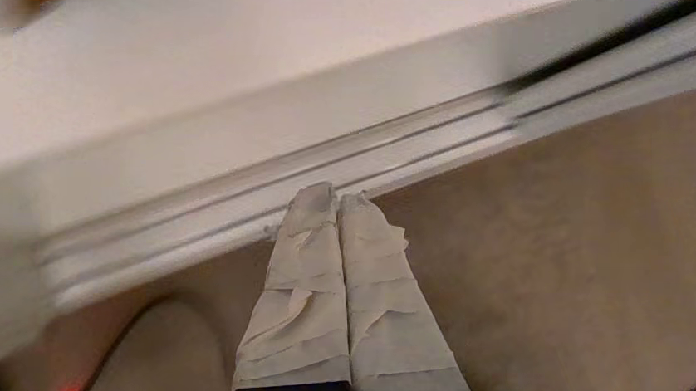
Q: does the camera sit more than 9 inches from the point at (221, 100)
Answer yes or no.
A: Yes
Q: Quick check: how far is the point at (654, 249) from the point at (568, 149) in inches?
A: 10.9 inches
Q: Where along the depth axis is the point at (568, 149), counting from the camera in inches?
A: 44.6 inches
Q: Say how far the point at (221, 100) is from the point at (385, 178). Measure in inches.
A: 23.3 inches
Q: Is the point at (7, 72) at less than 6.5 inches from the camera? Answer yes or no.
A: No
